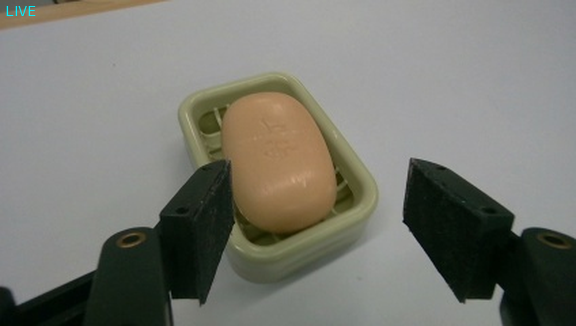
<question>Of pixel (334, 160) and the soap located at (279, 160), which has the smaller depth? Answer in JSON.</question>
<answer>{"answer": "soap located at (279, 160)"}</answer>
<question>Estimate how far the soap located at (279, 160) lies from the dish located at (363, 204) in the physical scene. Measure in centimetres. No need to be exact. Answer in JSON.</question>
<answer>{"answer_cm": 5}</answer>
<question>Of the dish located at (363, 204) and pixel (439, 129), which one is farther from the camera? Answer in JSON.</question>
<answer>{"answer": "pixel (439, 129)"}</answer>
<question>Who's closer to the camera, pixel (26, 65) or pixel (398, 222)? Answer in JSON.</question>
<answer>{"answer": "pixel (398, 222)"}</answer>
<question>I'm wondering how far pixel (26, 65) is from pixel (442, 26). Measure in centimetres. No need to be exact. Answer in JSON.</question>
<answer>{"answer_cm": 40}</answer>
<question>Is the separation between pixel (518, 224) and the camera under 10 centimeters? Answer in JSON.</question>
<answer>{"answer": false}</answer>
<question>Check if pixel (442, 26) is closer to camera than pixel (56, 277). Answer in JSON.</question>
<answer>{"answer": false}</answer>
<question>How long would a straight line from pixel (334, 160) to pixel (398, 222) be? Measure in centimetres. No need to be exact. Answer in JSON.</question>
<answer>{"answer_cm": 6}</answer>
